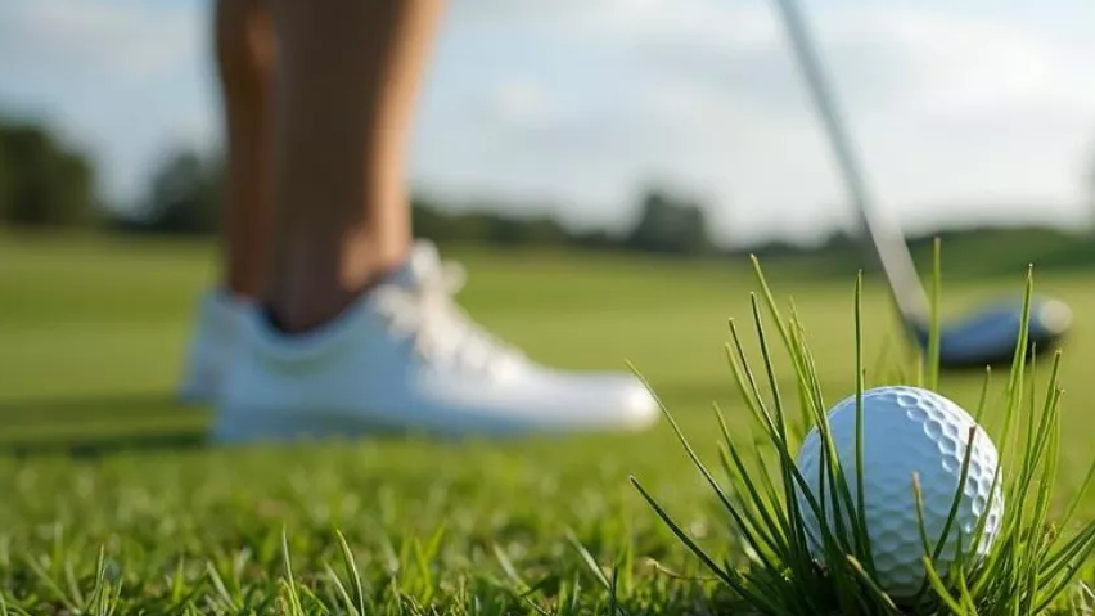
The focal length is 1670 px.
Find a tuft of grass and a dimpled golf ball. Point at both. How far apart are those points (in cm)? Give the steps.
Tuft of grass: at (838, 515), depth ≈ 32.3 cm
Dimpled golf ball: at (893, 479), depth ≈ 33.6 cm
Offset in the image plane ≈ 1.4 cm
Depth offset = 33.6 − 32.3 = 1.3 cm
Straight-line distance = √(offset in the image plane² + depth offset²) = √(1.4² + 1.3²) = 1.9 cm
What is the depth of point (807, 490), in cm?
32.3
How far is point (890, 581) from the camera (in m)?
0.332
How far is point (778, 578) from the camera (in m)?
0.334
